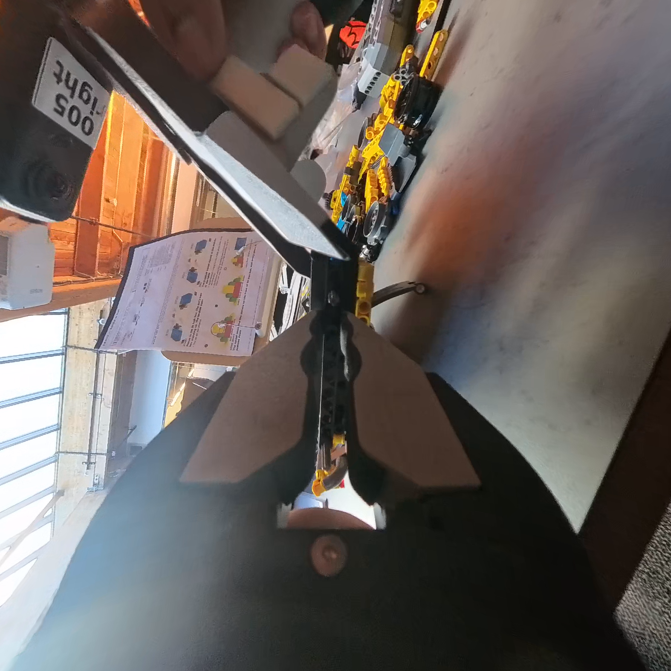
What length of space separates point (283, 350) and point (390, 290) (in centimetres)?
10.3

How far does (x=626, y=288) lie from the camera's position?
0.286ft

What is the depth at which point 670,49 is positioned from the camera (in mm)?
89

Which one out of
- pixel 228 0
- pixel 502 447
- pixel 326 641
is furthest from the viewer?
pixel 228 0

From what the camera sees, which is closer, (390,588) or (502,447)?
(390,588)

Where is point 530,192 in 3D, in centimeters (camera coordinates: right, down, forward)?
(7.9, -5.8, 12.6)

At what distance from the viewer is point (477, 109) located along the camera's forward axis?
0.173 m

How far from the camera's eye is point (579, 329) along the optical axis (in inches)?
3.82

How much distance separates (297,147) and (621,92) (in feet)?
0.357

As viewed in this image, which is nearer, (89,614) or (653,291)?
(89,614)

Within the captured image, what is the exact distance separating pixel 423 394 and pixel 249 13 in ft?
0.575

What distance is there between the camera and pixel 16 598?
3819 mm

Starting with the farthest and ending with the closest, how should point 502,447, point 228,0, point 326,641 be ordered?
point 228,0 → point 502,447 → point 326,641

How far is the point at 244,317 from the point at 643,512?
0.594 m

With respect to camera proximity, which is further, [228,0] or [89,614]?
[228,0]

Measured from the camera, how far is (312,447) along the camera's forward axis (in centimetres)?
7.7

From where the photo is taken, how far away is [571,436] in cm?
9.2

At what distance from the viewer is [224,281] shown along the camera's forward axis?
0.644 metres

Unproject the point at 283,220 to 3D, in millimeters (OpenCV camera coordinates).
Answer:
(-21, -44, 119)

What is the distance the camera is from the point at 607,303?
0.091 metres

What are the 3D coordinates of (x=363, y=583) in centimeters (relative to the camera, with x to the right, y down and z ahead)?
(0.4, 3.8, 4.6)

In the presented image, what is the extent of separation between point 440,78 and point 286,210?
0.200 metres
